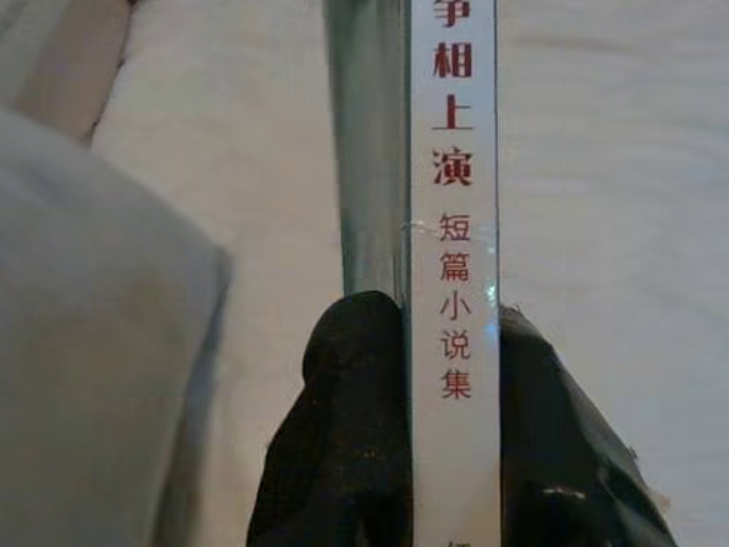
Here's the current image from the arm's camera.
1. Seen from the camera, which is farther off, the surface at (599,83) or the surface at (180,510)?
the surface at (599,83)
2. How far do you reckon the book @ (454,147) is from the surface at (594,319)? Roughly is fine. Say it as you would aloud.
two hundred eighty-six millimetres
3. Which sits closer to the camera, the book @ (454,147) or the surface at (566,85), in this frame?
the book @ (454,147)
